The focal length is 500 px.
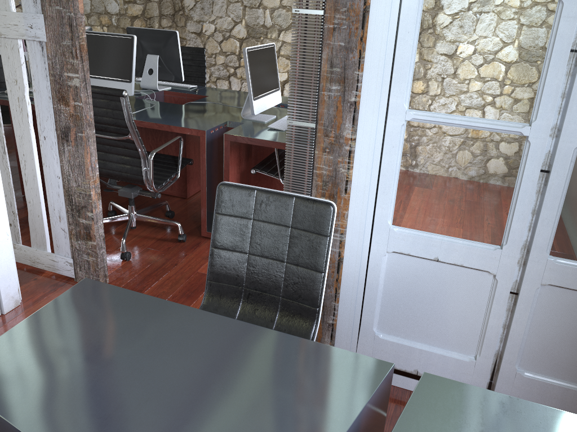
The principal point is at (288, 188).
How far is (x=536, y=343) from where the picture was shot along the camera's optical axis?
187 cm

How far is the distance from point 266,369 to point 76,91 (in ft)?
5.51

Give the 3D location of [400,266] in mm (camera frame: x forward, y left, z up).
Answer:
(1957, -439, -307)

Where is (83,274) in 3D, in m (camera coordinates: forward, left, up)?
(2.70, 1.11, -0.47)

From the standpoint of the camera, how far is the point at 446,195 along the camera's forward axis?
70.9 inches

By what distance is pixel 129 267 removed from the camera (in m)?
2.92

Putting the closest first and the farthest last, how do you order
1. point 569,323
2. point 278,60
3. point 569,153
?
point 569,153
point 569,323
point 278,60

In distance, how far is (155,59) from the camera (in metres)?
4.08

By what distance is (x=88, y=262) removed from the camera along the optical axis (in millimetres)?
2660

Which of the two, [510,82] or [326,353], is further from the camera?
[510,82]

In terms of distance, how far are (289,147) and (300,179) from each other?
0.44ft

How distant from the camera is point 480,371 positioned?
6.46ft

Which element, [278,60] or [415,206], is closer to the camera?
[415,206]

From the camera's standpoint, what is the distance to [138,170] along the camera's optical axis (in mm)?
2905

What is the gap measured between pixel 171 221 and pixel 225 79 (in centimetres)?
244

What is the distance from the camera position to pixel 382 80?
5.68ft

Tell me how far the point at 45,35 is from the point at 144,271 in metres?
1.36

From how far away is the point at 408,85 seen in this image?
1.71 m

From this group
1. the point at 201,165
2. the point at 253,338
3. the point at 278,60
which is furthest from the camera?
the point at 278,60

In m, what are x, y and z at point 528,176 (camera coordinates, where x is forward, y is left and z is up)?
(1.67, -0.80, 0.04)

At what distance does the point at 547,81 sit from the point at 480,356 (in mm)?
1064

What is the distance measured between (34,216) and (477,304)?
226cm

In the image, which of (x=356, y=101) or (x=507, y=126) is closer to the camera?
(x=507, y=126)
